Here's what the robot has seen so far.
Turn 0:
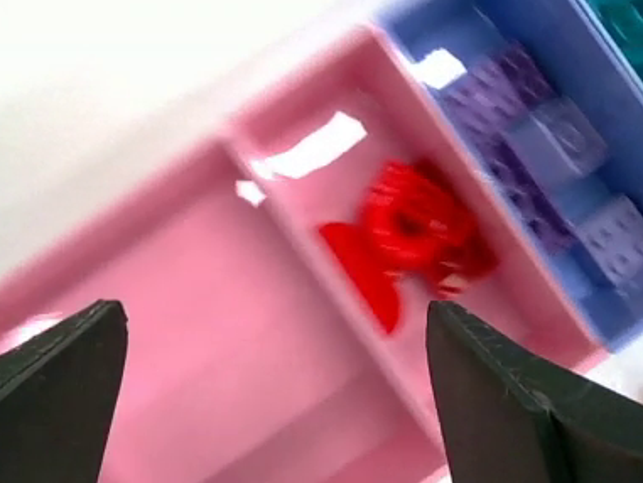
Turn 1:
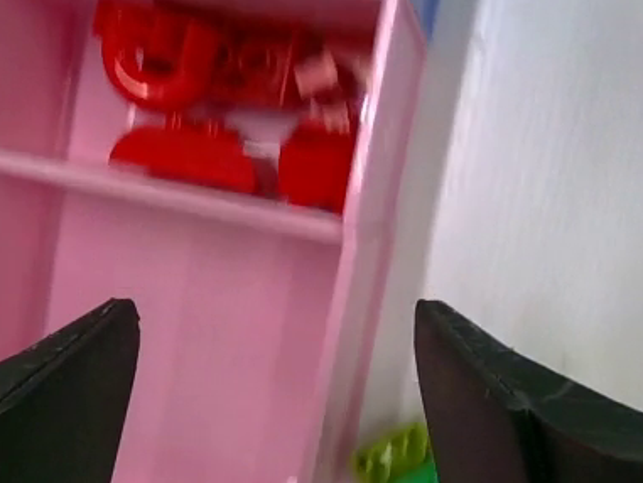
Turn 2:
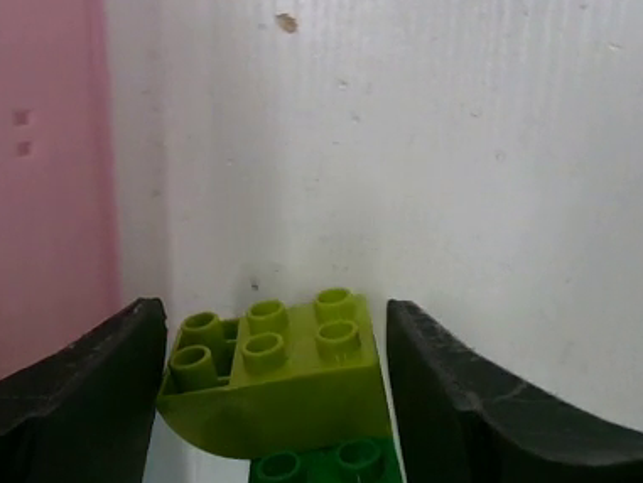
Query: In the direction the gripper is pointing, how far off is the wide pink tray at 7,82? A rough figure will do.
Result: 39 millimeters along the approach axis.
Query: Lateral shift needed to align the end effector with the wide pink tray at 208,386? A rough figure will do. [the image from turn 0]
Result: Maybe 39 millimeters to the left.
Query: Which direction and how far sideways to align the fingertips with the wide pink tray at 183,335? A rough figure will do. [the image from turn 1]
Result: 45 millimeters to the left.
